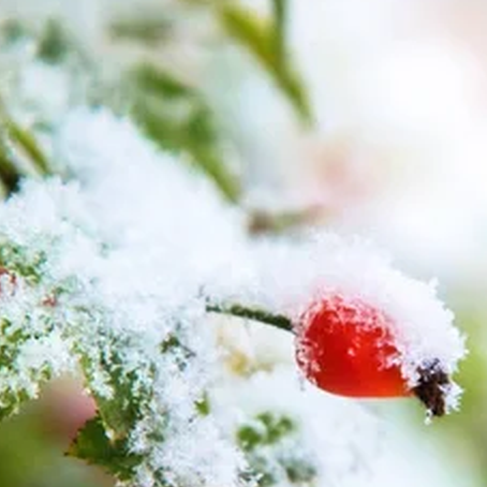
[request] What's the spatial distance between the rosehip fruit at x=361, y=355 and the spot at x=329, y=432? (in millimetres) Leave out the unit.
[reply] 22
[request] Estimate the distance from the camera to the plant stem at x=254, y=316. (in millimetres) Leave out the unit.
[reply] 229
[request] is the rosehip fruit closer than 90 mm to the camera
[reply] no
